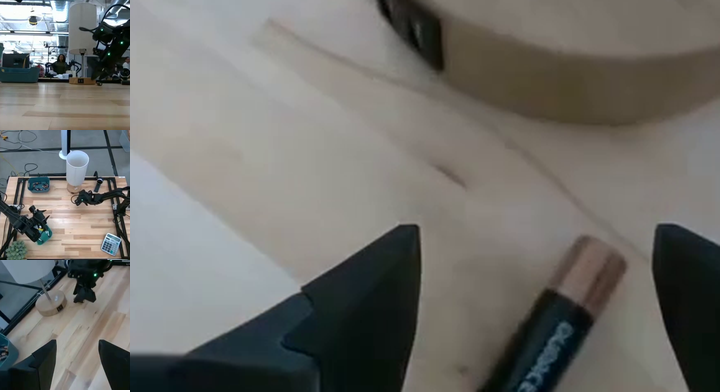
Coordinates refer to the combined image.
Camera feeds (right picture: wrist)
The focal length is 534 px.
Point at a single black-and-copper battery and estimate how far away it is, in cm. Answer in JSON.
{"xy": [547, 341], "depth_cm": 11.3}
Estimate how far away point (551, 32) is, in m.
0.120
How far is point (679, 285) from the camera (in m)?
0.091
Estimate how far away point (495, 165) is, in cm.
14.2
